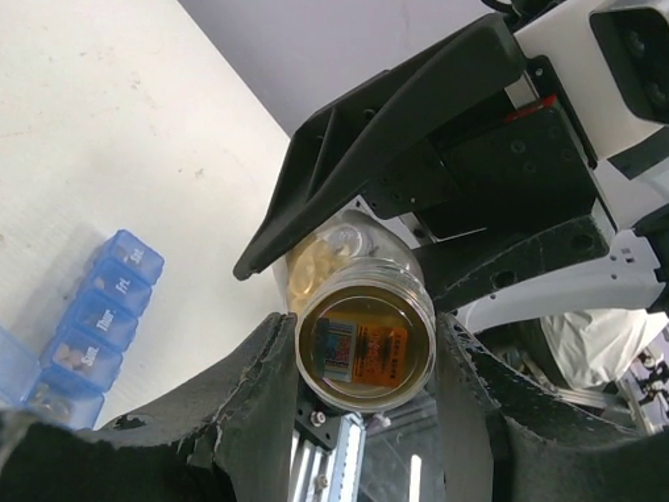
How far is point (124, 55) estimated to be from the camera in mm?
485

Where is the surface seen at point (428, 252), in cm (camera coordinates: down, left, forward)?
(0.1, -4.3, 23.2)

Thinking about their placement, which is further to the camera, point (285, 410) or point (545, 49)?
point (545, 49)

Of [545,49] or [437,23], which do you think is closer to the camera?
[545,49]

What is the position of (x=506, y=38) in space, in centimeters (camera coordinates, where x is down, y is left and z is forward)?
(-6.7, -5.5, 16.1)

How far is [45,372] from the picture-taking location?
0.284m

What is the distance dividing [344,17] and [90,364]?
0.500 meters

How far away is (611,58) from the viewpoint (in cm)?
16.4

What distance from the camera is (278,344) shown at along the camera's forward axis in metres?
0.114

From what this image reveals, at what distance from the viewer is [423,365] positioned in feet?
0.328

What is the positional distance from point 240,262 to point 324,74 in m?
0.533

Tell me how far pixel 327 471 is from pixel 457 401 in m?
0.420

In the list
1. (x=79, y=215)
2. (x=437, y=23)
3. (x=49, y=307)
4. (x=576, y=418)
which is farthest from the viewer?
(x=437, y=23)

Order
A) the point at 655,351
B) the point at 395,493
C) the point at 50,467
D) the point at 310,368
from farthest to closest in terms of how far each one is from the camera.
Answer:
the point at 655,351 > the point at 395,493 > the point at 310,368 > the point at 50,467

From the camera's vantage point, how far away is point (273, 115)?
2.343 ft

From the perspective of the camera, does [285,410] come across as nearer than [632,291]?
Yes

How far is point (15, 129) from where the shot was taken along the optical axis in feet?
1.182

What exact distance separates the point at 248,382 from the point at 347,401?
0.185 ft

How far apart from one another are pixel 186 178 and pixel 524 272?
1.174 ft

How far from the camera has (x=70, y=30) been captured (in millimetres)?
444

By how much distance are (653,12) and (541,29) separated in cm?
4.5

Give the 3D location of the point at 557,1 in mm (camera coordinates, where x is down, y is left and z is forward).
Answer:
(-106, -95, 214)

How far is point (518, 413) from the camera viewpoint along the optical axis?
0.246 feet
